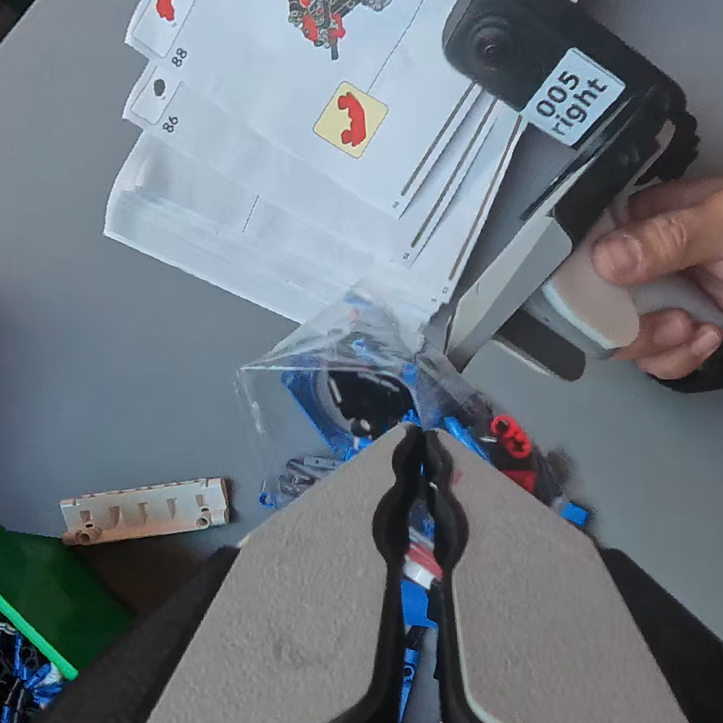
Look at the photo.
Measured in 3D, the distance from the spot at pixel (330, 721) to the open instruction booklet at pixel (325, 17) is 391 millimetres.
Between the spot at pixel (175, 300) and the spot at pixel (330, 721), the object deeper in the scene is the spot at pixel (175, 300).
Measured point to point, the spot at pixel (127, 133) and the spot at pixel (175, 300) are 103 millimetres apart.
